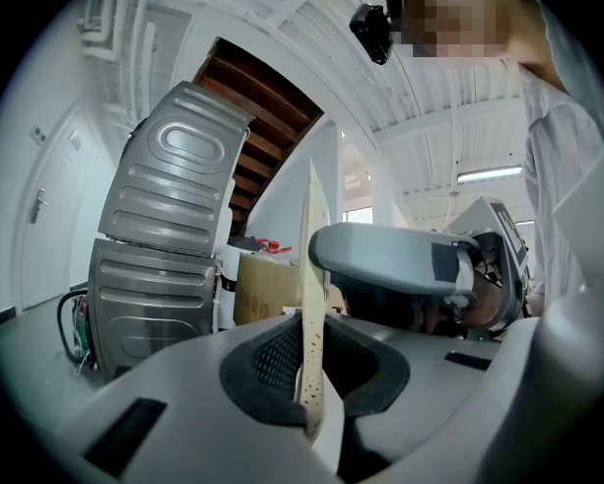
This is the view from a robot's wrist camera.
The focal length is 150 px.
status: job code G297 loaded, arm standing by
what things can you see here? there are ribbed grey metal panels, a cardboard box, a wooden staircase, a white door, a ceiling light and a person whose face is blurred.
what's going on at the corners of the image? they're dark from the fisheye lens
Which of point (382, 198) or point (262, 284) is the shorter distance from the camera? Point (262, 284).
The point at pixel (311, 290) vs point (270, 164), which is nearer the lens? The point at pixel (311, 290).
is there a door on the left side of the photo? yes, there's a white door on the left.
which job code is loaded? the loaded job code is G297.
